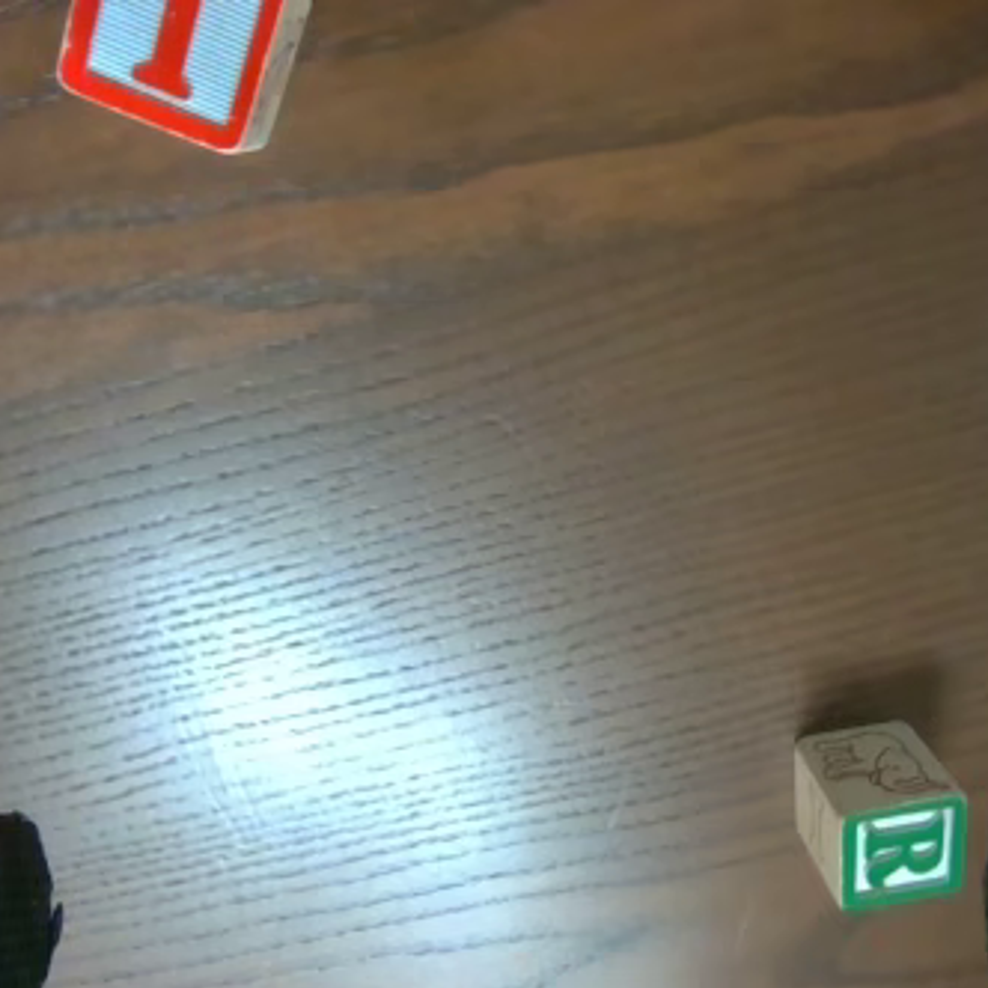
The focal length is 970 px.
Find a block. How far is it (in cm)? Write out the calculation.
Position in the image: (876, 790)
Edge pixels: (868, 728), (897, 902)
Size in pixels = sqrt((897 - 868)^2 + (902 - 728)^2) = 176 px
Actual size: about 4.1 cm
Distance = focal length * actual size / size in pixels = 970 * 4.1 / 176 = 22.6 cm
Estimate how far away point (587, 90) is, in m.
0.184
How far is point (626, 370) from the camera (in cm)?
20.6
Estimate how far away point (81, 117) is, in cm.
17.9
